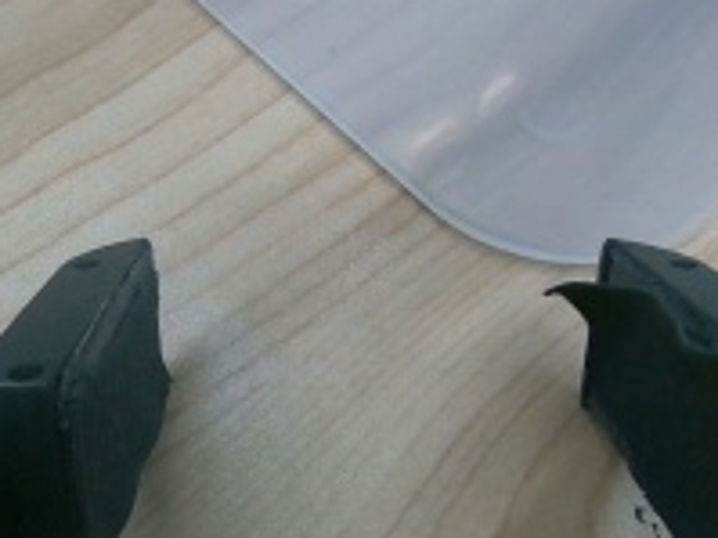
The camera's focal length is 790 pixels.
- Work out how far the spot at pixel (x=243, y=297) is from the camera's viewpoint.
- About 114mm from the camera.
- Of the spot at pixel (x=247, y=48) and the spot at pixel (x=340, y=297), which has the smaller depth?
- The spot at pixel (x=340, y=297) is nearer the lens.
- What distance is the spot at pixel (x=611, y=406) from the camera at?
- The depth is 102mm.
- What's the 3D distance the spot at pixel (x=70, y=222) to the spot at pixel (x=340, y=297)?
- Around 43mm, point to point.
